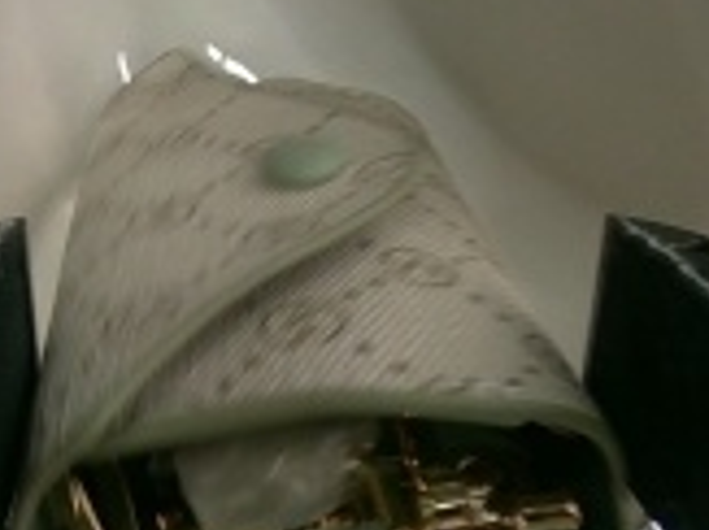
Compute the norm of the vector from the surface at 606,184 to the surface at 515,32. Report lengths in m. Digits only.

0.02

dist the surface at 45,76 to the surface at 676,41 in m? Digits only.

0.08

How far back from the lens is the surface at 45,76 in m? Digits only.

0.13

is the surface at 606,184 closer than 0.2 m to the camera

yes

